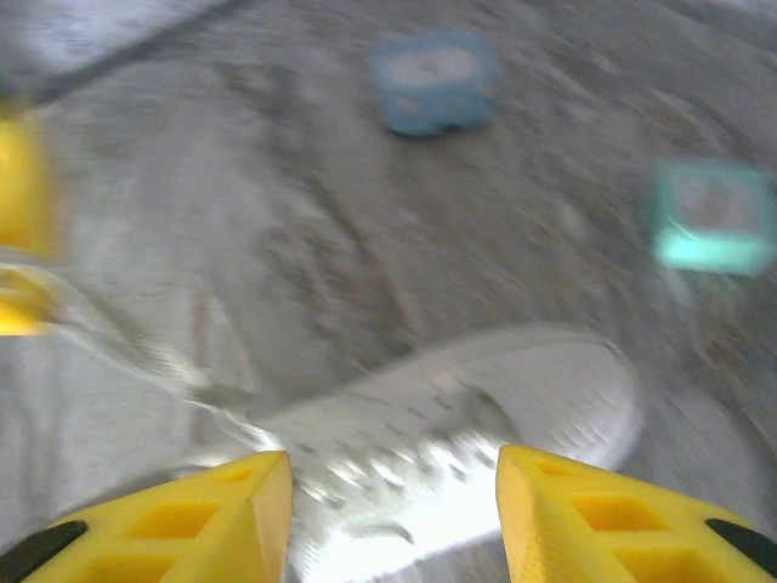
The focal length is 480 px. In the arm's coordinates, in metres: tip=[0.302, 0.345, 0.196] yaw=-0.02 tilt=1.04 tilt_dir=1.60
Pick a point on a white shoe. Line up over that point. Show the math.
White shoe: at (395, 452)
Where the gripper would land: (424, 539)
Error right in the image ≈ -0.009 m
Error up in the image ≈ 0.028 m
Image right, in the arm's axes = (cos(yaw), sin(yaw)) = (cos(-0.02), sin(-0.02)) = (1.000, -0.020)
Image up, in the arm's axes = (-sin(yaw), cos(yaw)) = (0.020, 1.000)
Move = error right × image right + error up × image up = -0.009 × (1.000, -0.020) + 0.028 × (0.020, 1.000) = (-0.008, 0.028) m
New position = tip + move = (0.302, 0.345) + (-0.008, 0.028) = (0.294, 0.373) m
Distance to move = √((-0.008)² + 0.028²) = 0.029 m
Lined up already (within 0.02 m)? 0.029 ≥ 0.02, so no
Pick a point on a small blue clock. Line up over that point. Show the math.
Small blue clock: at (435, 79)
Where the gripper would land: (424, 539)
Error right in the image ≈ 0.027 m
Error up in the image ≈ 0.320 m
Image right, in the arm's axes = (cos(yaw), sin(yaw)) = (cos(-0.02), sin(-0.02)) = (1.000, -0.020)
Image up, in the arm's axes = (-sin(yaw), cos(yaw)) = (0.020, 1.000)
Move = error right × image right + error up × image up = 0.027 × (1.000, -0.020) + 0.320 × (0.020, 1.000) = (0.033, 0.319) m
New position = tip + move = (0.302, 0.345) + (0.033, 0.319) = (0.335, 0.664) m
Distance to move = √(0.033² + 0.319²) = 0.321 m
Lined up already (within 0.02 m)? 0.321 ≥ 0.02, so no
